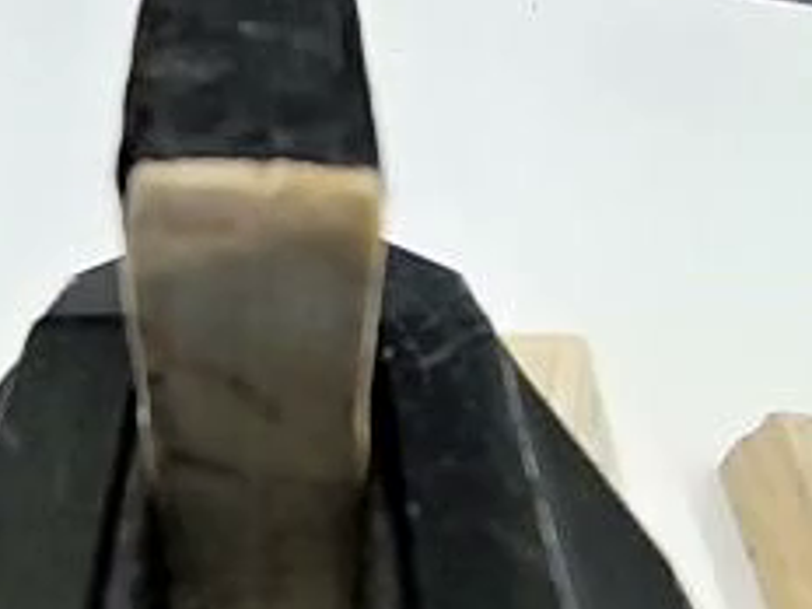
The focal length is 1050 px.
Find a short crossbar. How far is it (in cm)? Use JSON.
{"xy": [257, 477], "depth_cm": 6.3}
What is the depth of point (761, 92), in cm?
40.3
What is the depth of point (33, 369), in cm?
7.2
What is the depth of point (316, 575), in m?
0.068
